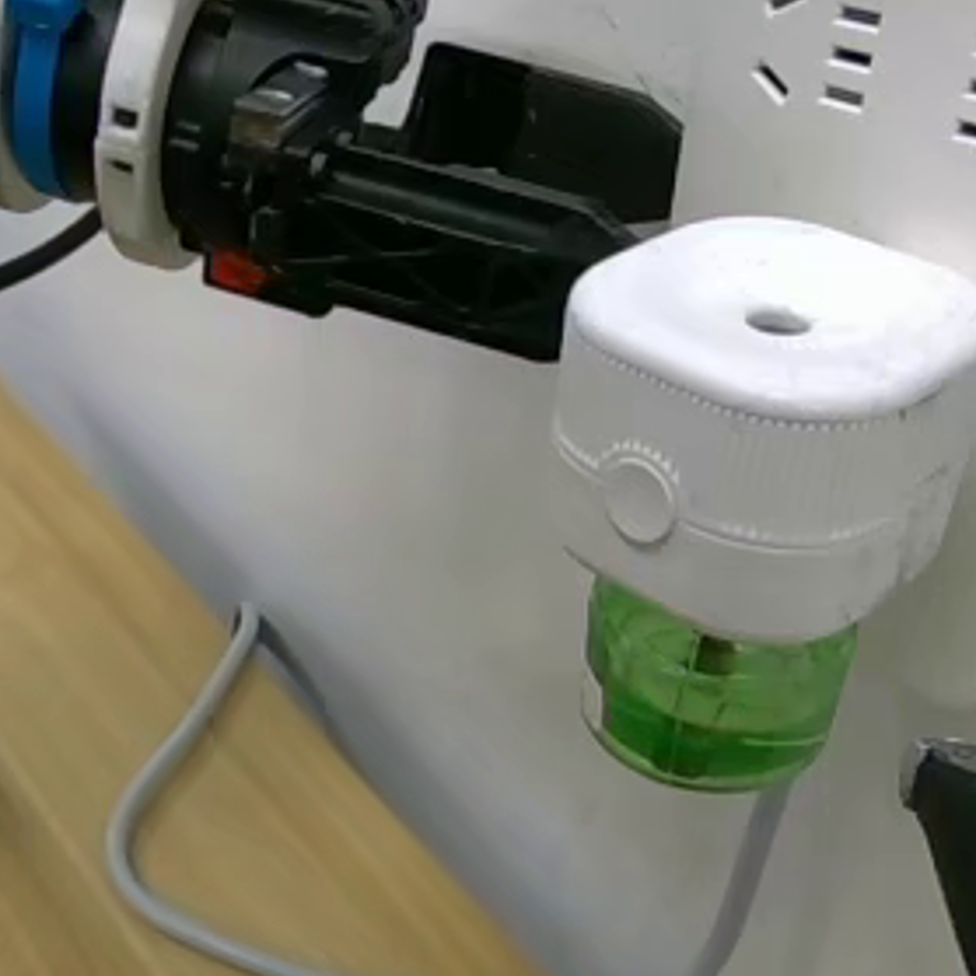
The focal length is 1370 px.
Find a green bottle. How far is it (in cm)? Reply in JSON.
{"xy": [701, 711], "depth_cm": 22.0}
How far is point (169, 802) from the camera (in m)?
0.49
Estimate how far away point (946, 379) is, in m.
0.19
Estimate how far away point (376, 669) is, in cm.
48.7
